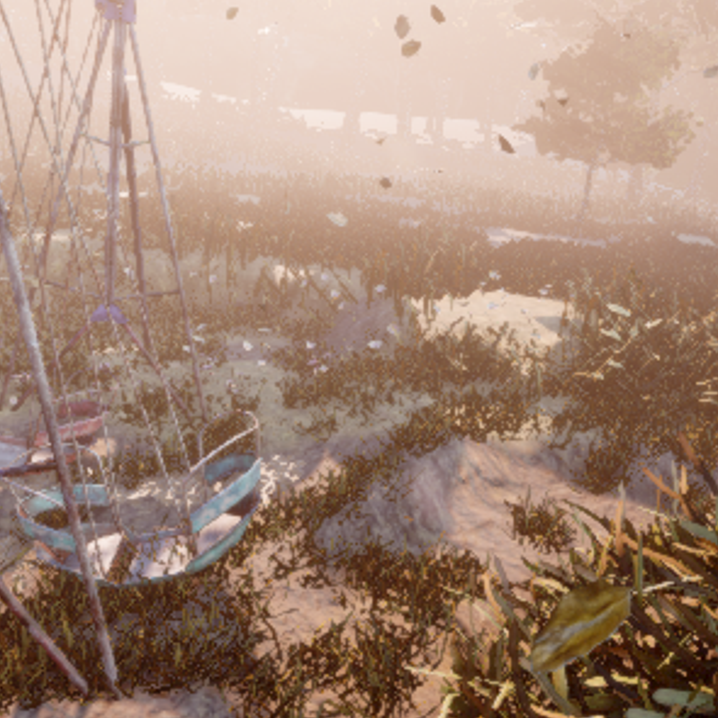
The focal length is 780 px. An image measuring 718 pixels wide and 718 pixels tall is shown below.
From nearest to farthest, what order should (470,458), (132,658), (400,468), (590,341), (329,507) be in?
(132,658) < (329,507) < (400,468) < (470,458) < (590,341)

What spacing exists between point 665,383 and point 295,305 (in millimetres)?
8491

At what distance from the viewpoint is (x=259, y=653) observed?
7.68 m

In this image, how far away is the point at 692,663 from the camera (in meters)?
5.04

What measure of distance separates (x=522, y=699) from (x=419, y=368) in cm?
993

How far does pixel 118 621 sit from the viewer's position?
7.95m

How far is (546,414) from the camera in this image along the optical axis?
13504mm

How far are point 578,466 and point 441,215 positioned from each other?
23.3 meters

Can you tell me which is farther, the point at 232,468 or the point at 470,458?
the point at 470,458

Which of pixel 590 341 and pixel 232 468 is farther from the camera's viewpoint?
pixel 590 341

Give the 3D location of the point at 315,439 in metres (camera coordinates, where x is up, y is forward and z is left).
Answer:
(-1.20, 12.28, 0.63)

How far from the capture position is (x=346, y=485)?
10.0 m

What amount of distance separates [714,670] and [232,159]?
50.0 metres

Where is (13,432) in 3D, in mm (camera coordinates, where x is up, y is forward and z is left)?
(-991, 11697, 4906)

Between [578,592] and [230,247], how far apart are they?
61.0ft

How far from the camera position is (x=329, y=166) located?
57.7 m

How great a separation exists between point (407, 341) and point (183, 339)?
459 cm

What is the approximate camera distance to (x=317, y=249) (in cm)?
2051

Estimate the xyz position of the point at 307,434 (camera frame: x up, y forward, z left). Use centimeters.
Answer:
(-114, 1254, 76)

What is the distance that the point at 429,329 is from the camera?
14.9 meters

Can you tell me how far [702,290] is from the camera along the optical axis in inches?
842

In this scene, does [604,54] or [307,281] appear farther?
[604,54]

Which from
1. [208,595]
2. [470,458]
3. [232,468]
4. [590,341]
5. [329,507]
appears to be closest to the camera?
[208,595]
